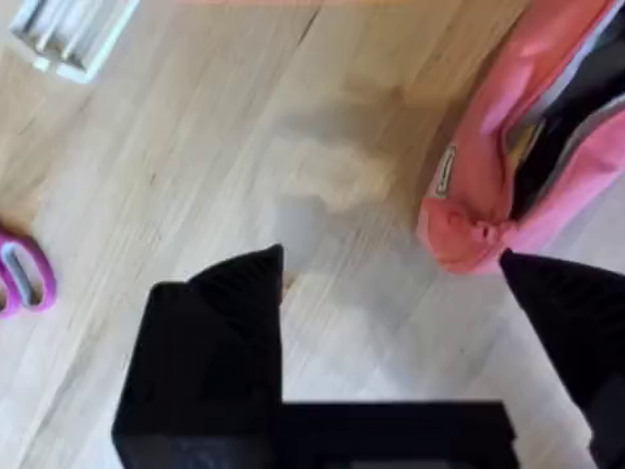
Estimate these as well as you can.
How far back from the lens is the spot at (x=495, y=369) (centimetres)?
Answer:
About 37.1 centimetres
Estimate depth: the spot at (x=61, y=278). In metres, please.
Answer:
About 0.414 metres
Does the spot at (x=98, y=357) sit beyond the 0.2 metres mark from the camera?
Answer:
Yes
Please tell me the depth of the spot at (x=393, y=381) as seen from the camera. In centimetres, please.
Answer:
About 38.2 centimetres
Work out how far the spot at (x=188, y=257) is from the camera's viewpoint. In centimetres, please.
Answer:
About 39.6 centimetres
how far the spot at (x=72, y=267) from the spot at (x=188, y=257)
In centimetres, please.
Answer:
About 11.1 centimetres
